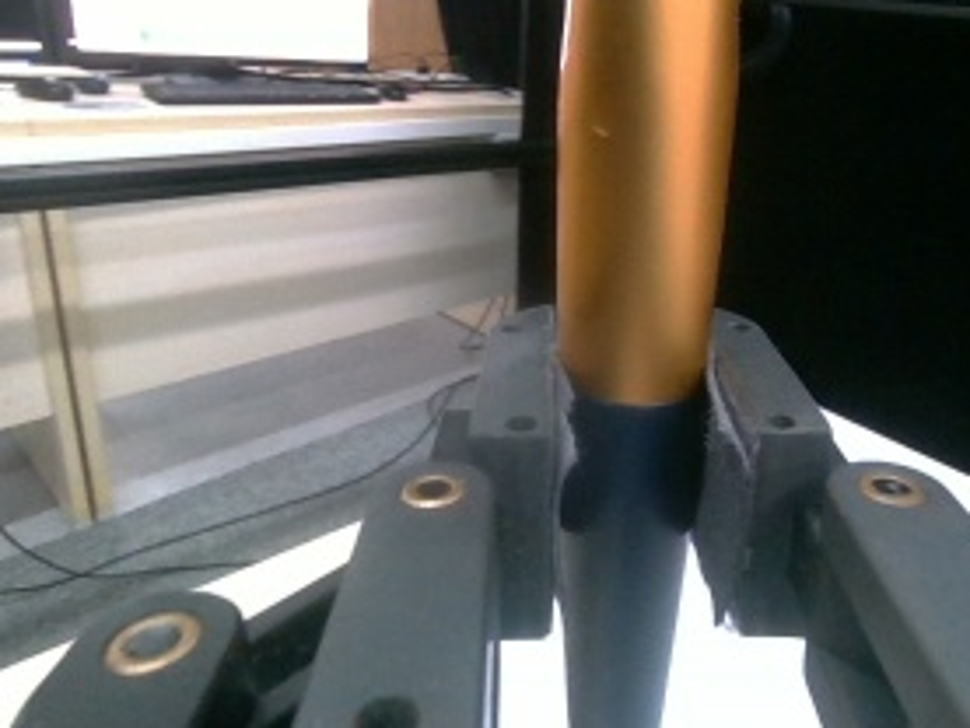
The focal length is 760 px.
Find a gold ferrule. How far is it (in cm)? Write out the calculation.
Position in the image: (646, 110)
Endpoints: (562, 154), (726, 169)
Span in the image = √((726 - 562)² + (169 - 154)²) = 165 px
Real span ≈ 1.8 cm
Depth = focal length × real span / span in the image = 760 × 1.8 / 165 = 8.3 cm
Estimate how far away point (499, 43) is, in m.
2.175
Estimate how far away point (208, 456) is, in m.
1.592
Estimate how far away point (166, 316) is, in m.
1.346
